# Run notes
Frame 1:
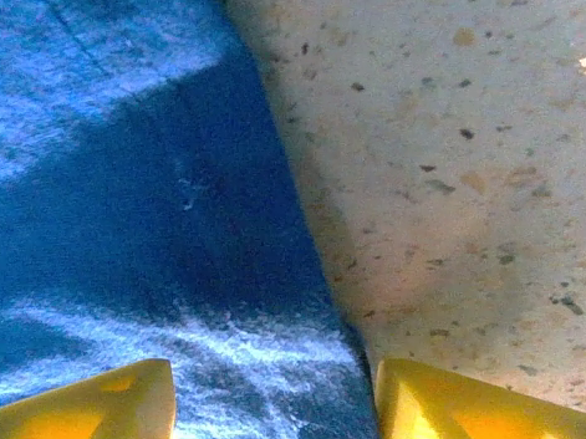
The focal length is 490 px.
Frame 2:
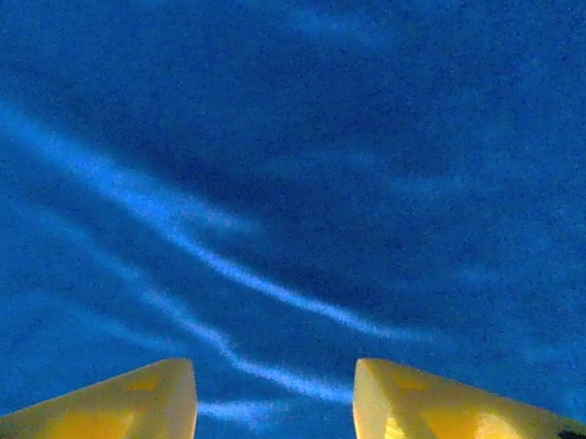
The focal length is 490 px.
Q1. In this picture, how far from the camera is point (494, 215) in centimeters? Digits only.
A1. 12.4

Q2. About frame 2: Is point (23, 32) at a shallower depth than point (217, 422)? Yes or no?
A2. Yes.

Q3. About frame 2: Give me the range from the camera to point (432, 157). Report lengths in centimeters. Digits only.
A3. 12.1

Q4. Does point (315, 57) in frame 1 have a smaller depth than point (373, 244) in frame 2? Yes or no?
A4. Yes.

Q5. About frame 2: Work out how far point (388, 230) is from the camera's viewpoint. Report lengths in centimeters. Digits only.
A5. 13.1

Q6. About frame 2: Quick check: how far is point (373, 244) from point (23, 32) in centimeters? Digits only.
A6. 11.2

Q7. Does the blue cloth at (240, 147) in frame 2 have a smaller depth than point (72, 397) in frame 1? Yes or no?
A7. No.

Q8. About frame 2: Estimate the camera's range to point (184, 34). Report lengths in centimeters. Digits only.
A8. 11.9

